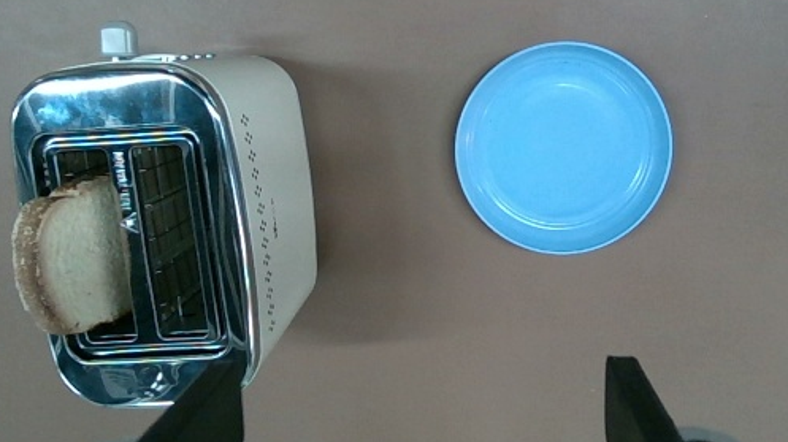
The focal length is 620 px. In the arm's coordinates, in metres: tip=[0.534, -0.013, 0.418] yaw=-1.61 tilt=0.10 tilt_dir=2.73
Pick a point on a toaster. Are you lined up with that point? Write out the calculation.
Toaster: at (195, 135)
Spot straight below the gripper: (471, 125)
Gap right in the picture ≈ -0.178 m
Gap up in the picture ≈ 0.022 m
Picture right, in the arm's axes = (cos(yaw), sin(yaw)) = (cos(-1.61), sin(-1.61)) = (-0.039, -0.999)
Picture up, in the arm's axes = (-sin(yaw), cos(yaw)) = (0.999, -0.039)
Move = gap right × picture right + gap up × picture up = -0.178 × (-0.039, -0.999) + 0.022 × (0.999, -0.039) = (0.029, 0.177) m
Target = tip + move = (0.534, -0.013) + (0.029, 0.177) = (0.563, 0.164) m
Distance to move = √(0.029² + 0.177²) = 0.179 m
Lined up (within 0.02 m)? 0.179 ≥ 0.02, so no
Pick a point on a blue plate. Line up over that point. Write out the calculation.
Blue plate: at (565, 135)
Spot straight below the gripper: (471, 125)
Gap right in the picture ≈ 0.088 m
Gap up in the picture ≈ -0.012 m
Picture right, in the arm's axes = (cos(yaw), sin(yaw)) = (cos(-1.61), sin(-1.61)) = (-0.039, -0.999)
Picture up, in the arm's axes = (-sin(yaw), cos(yaw)) = (0.999, -0.039)
Move = gap right × picture right + gap up × picture up = 0.088 × (-0.039, -0.999) + (-0.012) × (0.999, -0.039) = (-0.015, -0.087) m
Target = tip + move = (0.534, -0.013) + (-0.015, -0.087) = (0.519, -0.100) m
Distance to move = √((-0.015)² + (-0.087)²) = 0.088 m
Already lined up (within 0.02 m)? 0.088 ≥ 0.02, so no
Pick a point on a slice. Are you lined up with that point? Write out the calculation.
Slice: at (72, 257)
Spot straight below the gripper: (471, 125)
Gap right in the picture ≈ -0.255 m
Gap up in the picture ≈ -0.052 m
Picture right, in the arm's axes = (cos(yaw), sin(yaw)) = (cos(-1.61), sin(-1.61)) = (-0.039, -0.999)
Picture up, in the arm's axes = (-sin(yaw), cos(yaw)) = (0.999, -0.039)
Move = gap right × picture right + gap up × picture up = -0.255 × (-0.039, -0.999) + (-0.052) × (0.999, -0.039) = (-0.042, 0.257) m
Target = tip + move = (0.534, -0.013) + (-0.042, 0.257) = (0.492, 0.244) m
Distance to move = √((-0.042)² + 0.257²) = 0.260 m
Lined up (within 0.02 m)? 0.260 ≥ 0.02, so no
